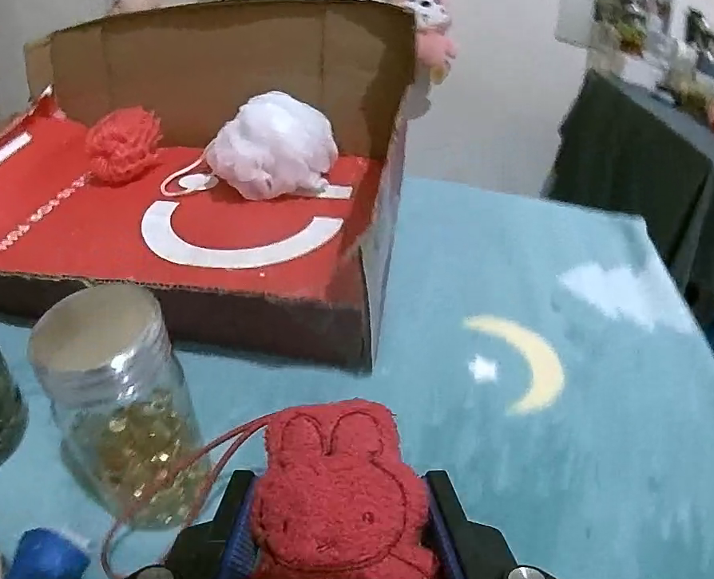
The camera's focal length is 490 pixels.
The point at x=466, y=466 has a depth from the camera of 17.9 centimeters.
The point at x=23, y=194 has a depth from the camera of 34.8 centimeters.
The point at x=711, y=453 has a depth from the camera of 18.4 centimeters.
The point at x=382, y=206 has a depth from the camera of 19.5 centimeters.
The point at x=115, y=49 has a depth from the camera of 38.3 centimeters.
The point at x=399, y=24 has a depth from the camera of 34.5 centimeters.
